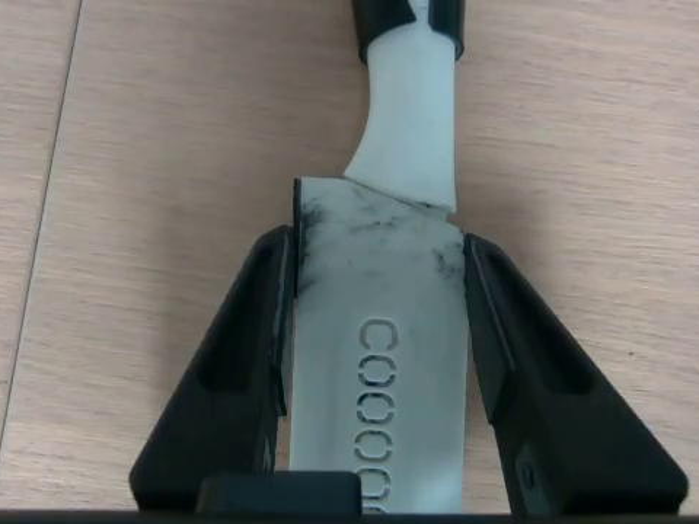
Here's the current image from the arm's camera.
What's the camera depth reading for point (120, 201)? In mm, please. Roughly 145 millimetres from the viewpoint.
So how far away from us is point (281, 26) in this picture? In mm, please. Maybe 154 millimetres.
What depth does the camera see point (587, 271) at? In mm, please. 150 millimetres, roughly.
